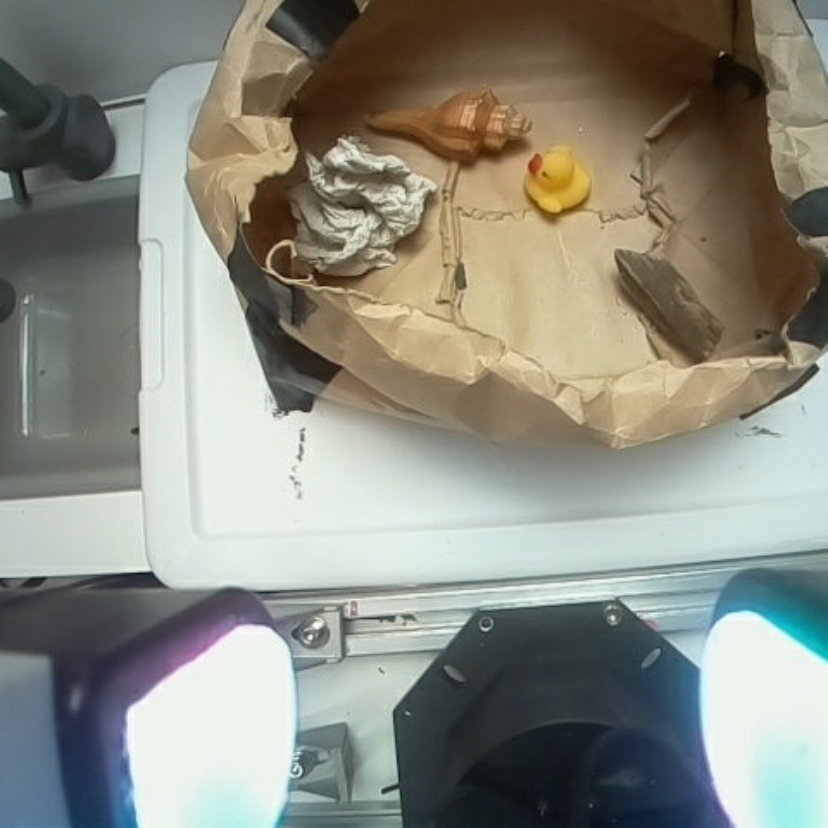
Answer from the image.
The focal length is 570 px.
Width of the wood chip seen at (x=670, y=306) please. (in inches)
Approximately 1.0 inches.
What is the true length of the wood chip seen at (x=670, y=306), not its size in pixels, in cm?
Somewhere around 6.7 centimetres.
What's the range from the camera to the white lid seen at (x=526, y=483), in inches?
The white lid seen at (x=526, y=483) sits about 11.8 inches away.
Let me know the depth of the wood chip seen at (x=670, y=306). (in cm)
Estimated at 27.3 centimetres.
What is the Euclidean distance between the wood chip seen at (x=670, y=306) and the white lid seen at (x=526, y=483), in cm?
About 11.4 centimetres, straight-line.
